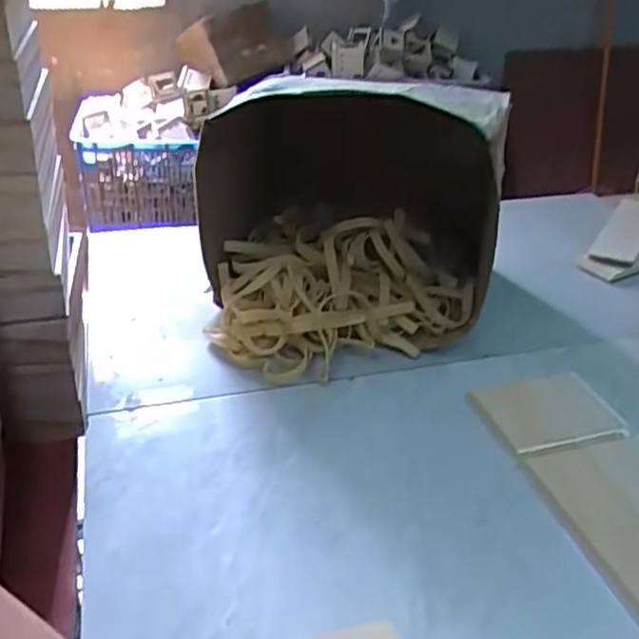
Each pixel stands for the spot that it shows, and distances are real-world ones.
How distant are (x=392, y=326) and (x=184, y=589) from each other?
355mm

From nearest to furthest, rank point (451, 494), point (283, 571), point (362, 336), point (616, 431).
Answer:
point (283, 571)
point (451, 494)
point (616, 431)
point (362, 336)

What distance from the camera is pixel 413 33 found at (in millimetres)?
2006

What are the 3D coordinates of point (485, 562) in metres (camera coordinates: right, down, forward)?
(0.118, 0.173, 0.487)

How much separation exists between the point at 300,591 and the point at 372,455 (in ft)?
0.472

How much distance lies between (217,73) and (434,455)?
69.48 inches

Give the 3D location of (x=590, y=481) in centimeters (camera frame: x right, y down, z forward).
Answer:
(22.0, 13.2, 55.5)

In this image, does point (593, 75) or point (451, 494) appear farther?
point (593, 75)

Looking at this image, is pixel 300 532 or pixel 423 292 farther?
pixel 423 292

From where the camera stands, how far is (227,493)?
1.768ft

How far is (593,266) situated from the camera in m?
0.877

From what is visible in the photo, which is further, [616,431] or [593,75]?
[593,75]

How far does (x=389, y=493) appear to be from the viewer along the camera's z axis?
0.540 m

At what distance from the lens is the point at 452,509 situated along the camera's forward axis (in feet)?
1.732

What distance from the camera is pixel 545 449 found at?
58.3 centimetres

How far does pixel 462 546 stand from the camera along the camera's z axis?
499 mm

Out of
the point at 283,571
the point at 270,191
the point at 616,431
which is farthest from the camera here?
the point at 270,191

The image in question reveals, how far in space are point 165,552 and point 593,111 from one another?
2540 millimetres

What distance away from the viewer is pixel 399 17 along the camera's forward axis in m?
1.921

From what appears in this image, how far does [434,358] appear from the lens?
704 mm

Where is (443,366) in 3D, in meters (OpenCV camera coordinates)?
(0.126, 0.048, 0.696)

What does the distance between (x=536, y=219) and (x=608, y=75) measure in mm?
1735

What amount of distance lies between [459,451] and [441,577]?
0.131 meters
